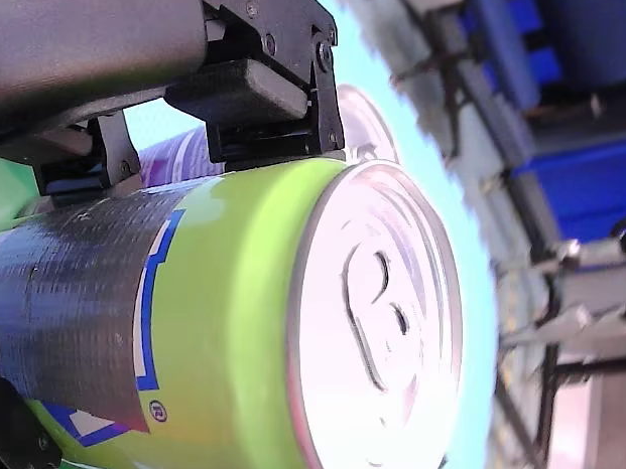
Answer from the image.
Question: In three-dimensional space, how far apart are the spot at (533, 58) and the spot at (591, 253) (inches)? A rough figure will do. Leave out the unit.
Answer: 31

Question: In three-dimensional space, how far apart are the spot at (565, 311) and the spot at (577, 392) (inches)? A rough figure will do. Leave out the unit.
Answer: 35

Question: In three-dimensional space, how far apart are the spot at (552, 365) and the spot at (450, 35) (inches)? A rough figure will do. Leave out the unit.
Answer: 51

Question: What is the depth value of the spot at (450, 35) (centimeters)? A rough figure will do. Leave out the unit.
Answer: 230

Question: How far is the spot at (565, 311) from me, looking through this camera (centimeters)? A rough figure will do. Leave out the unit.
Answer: 209

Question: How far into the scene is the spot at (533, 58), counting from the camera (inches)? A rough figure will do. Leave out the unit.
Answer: 94

